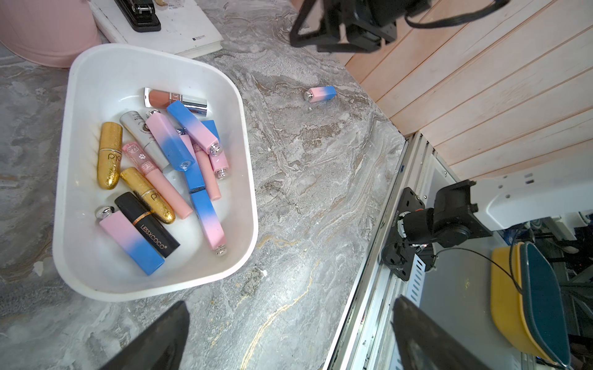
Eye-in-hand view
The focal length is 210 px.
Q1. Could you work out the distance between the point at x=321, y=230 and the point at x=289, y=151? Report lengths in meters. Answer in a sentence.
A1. The vector from the point at x=321, y=230 to the point at x=289, y=151 has a length of 0.141 m.

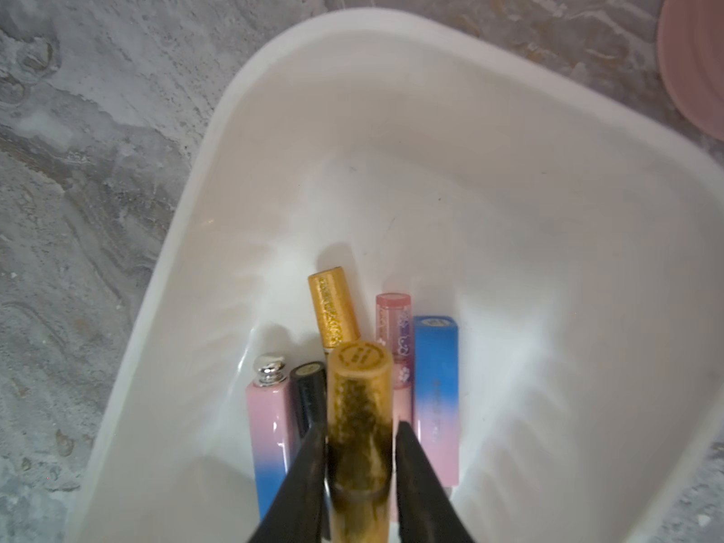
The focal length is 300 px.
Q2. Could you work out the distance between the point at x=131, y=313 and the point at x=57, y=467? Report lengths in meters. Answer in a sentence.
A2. The vector from the point at x=131, y=313 to the point at x=57, y=467 has a length of 0.112 m.

